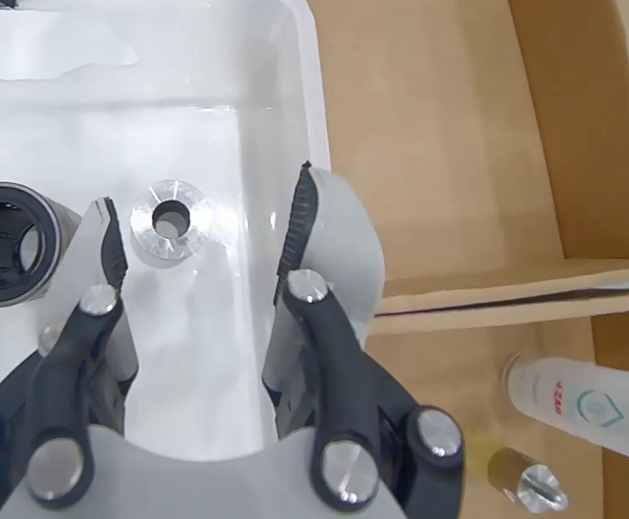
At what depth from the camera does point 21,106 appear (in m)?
0.186

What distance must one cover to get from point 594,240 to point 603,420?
0.375ft

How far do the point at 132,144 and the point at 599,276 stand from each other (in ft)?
0.859

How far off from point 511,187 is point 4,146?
1.084 ft

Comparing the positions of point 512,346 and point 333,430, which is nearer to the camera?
point 333,430

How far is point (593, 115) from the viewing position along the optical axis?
0.270 metres

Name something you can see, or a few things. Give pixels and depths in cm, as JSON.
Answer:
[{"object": "bottle", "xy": [613, 412], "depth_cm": 22.1}, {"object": "silver bushing", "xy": [171, 230], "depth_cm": 18.1}]

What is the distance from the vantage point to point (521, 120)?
299mm

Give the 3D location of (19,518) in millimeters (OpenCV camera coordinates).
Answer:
(-40, 36, 49)

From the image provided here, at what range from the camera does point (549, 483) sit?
23.7 centimetres

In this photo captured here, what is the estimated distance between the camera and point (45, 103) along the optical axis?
0.626ft

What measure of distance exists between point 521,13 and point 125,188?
31.1 centimetres

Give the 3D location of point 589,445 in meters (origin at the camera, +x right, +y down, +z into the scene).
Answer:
(0.182, 0.124, 0.310)

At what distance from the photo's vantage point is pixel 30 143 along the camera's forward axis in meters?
0.193

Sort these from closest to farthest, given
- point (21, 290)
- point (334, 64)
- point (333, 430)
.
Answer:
point (333, 430)
point (21, 290)
point (334, 64)

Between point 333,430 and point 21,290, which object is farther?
point 21,290

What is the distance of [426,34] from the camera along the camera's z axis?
277 millimetres

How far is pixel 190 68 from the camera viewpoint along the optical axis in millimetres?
191
